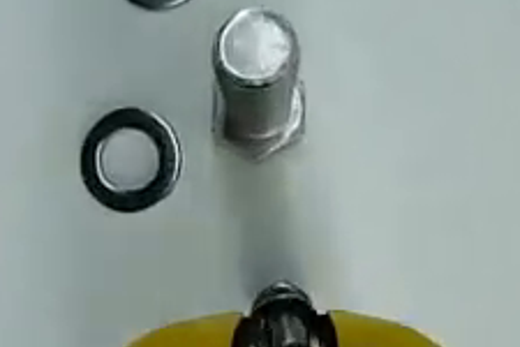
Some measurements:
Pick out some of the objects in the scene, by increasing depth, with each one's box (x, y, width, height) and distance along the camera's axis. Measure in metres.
1. silver metal bolt: [213, 7, 92, 153]; 0.121 m
2. metal ring washer: [81, 106, 102, 107]; 0.165 m

